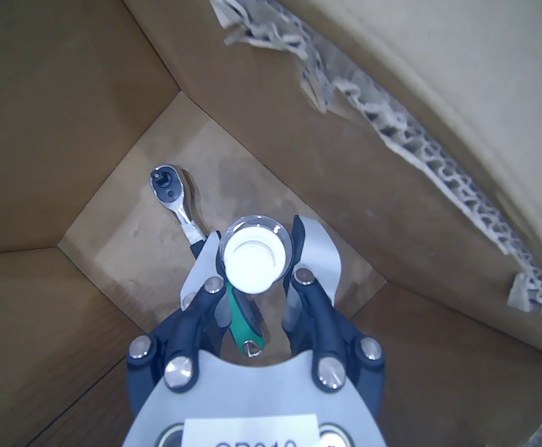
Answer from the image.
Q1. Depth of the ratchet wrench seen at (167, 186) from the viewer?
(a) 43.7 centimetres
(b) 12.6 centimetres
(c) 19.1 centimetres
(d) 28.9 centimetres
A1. (c) 19.1 centimetres

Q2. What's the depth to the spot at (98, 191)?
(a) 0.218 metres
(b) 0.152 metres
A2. (a) 0.218 metres

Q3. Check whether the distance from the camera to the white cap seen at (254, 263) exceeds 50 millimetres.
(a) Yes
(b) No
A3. (a) Yes

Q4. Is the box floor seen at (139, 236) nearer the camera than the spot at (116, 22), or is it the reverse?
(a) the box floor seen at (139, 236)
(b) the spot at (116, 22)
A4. (b) the spot at (116, 22)

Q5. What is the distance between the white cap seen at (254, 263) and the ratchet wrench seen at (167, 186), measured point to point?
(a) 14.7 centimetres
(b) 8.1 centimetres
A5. (a) 14.7 centimetres

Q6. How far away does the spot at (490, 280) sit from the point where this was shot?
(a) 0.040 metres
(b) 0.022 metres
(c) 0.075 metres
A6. (c) 0.075 metres

